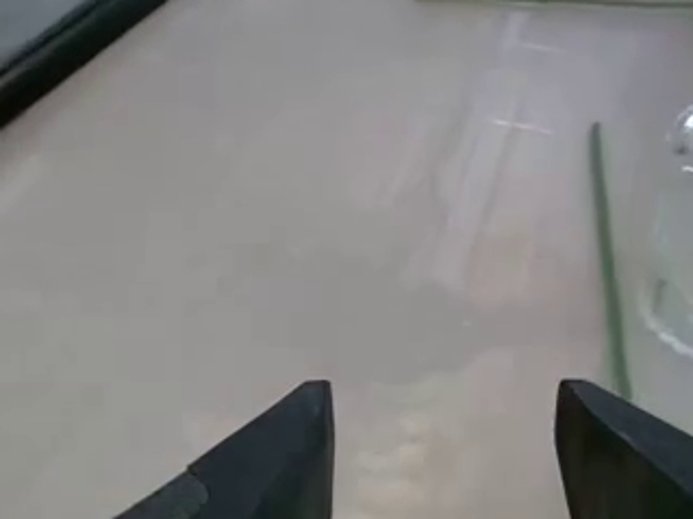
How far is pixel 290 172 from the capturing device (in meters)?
0.355

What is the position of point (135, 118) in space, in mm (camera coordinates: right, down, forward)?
(-114, -76, 392)

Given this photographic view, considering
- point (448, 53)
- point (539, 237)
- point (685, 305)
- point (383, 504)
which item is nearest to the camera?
point (383, 504)

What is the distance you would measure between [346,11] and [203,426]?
0.326 meters

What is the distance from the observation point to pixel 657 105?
0.393 m

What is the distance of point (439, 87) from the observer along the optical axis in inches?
16.15

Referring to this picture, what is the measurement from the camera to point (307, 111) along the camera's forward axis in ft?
1.292

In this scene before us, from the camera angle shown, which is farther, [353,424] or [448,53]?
[448,53]

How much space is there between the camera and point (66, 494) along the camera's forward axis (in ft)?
0.763

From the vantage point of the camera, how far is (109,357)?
274 millimetres

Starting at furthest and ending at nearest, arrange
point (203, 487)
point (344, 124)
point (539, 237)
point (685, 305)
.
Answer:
point (344, 124) → point (539, 237) → point (685, 305) → point (203, 487)

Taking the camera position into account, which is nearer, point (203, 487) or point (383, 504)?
point (203, 487)

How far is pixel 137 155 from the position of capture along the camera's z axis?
0.367m

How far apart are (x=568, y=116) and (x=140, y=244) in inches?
9.31

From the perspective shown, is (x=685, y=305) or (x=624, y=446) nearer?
(x=624, y=446)

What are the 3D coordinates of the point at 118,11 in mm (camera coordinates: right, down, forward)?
(-144, -156, 459)

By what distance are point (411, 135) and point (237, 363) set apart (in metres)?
0.168

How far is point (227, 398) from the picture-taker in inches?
10.18

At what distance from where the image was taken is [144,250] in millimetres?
316

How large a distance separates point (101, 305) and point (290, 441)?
231 millimetres

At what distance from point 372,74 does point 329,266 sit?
0.531ft

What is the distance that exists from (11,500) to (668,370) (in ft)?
0.781

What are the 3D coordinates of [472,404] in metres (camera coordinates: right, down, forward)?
(0.046, 0.053, 0.253)
